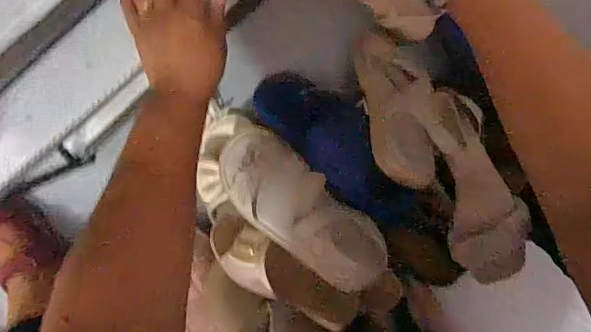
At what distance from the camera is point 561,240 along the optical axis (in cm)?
30.9

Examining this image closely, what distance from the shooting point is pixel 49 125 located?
0.452 meters

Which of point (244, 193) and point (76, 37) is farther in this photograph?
point (244, 193)

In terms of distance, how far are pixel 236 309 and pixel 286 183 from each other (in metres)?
0.233

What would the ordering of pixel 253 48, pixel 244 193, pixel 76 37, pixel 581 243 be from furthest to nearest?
pixel 253 48
pixel 244 193
pixel 76 37
pixel 581 243

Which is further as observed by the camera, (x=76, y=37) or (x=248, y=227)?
(x=248, y=227)

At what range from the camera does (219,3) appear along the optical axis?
407 mm

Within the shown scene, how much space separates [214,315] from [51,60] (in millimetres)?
416

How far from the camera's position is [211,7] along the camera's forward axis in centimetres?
40.4

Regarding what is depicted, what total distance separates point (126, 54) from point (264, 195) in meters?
0.227

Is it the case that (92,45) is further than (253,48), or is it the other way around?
(253,48)

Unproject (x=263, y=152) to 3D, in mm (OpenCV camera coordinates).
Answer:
(-40, -18, 542)

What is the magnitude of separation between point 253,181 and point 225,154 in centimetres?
6.5

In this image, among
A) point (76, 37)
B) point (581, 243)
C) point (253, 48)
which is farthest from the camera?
point (253, 48)

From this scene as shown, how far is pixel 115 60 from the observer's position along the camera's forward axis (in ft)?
1.439

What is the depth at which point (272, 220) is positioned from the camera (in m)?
0.551

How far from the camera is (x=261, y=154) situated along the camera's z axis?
542mm

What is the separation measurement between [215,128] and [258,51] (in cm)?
13.1

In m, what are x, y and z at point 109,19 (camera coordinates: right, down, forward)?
(-0.181, -0.143, 0.420)

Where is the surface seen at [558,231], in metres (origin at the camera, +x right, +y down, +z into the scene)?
(0.194, 0.048, 0.312)

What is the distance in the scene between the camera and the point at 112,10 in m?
0.418

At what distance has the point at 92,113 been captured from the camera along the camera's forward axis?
0.456 metres

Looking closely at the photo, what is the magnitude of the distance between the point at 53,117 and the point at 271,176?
24.5 cm
